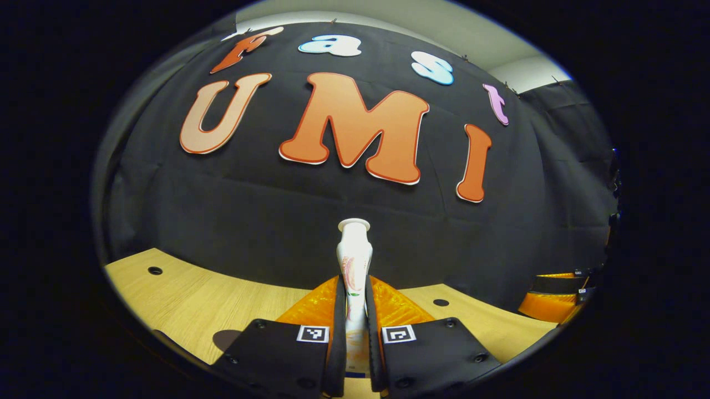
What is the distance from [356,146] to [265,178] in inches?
10.00

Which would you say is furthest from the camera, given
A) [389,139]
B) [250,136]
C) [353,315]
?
[389,139]

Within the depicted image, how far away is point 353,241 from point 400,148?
42.3cm

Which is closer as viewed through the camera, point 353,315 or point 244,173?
point 353,315

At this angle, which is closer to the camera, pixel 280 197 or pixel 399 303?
pixel 399 303

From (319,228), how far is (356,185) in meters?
0.161

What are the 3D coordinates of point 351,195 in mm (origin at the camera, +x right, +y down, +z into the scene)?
(-9, -28, 462)

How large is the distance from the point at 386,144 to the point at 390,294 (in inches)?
17.89

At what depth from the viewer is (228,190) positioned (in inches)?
14.83

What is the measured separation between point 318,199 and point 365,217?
0.138 metres

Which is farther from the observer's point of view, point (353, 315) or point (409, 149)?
point (409, 149)

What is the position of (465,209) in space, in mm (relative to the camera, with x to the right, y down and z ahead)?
(409, 18, 568)

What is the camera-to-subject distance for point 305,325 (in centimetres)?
5.7

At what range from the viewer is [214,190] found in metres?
0.365

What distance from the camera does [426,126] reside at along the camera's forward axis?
49.1 centimetres

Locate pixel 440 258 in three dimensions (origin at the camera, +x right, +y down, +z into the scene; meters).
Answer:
(0.316, 0.224, 0.572)

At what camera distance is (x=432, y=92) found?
480mm

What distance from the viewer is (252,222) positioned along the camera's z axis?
0.403 metres

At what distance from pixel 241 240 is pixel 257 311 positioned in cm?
21.5

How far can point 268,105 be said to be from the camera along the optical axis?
37.0cm

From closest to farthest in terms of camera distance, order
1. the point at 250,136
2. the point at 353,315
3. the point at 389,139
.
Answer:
1. the point at 353,315
2. the point at 250,136
3. the point at 389,139

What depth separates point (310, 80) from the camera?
1.253 ft

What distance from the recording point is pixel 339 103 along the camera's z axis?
1.363 feet
